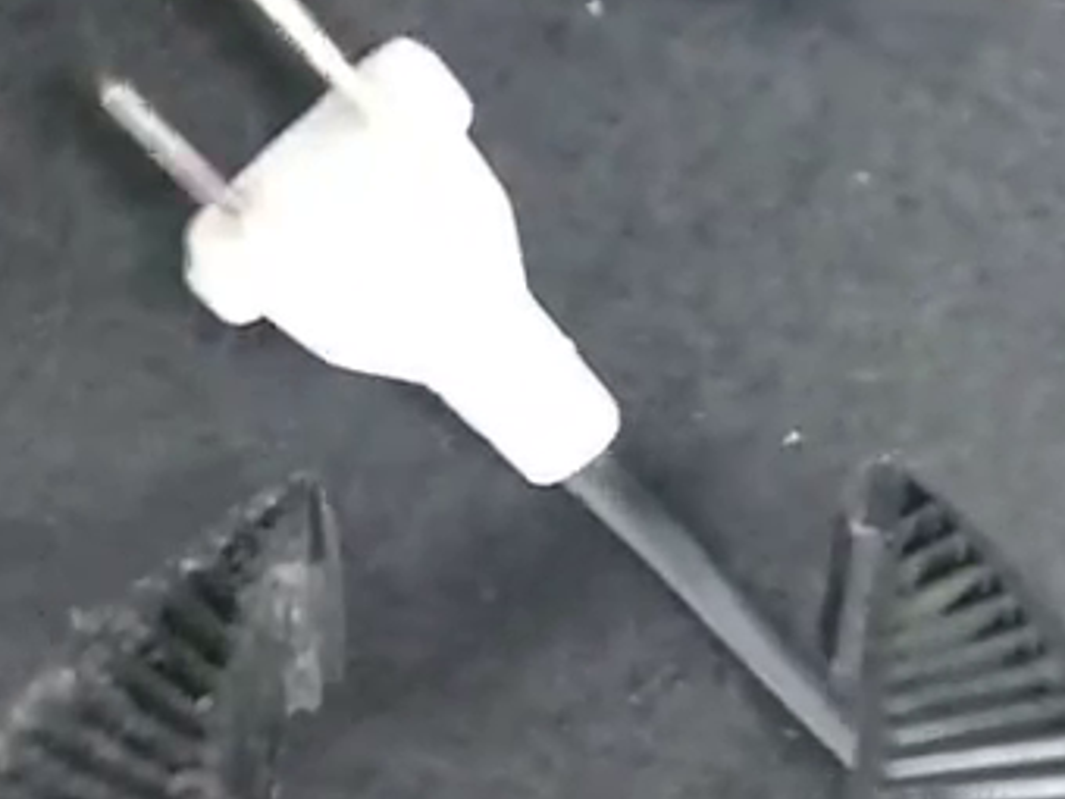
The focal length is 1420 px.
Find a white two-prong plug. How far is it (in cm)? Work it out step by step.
Position in the image: (361, 236)
Edge pixels: (215, 309), (492, 176)
Size in pixels = √((492 - 215)² + (309 - 176)²) = 307 px
Real size ≈ 2.5 cm
Distance = focal length × real size / size in pixels = 1420 × 2.5 / 307 = 11.6 cm
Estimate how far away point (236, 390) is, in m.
0.123
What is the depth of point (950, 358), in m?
0.134
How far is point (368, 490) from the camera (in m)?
0.129
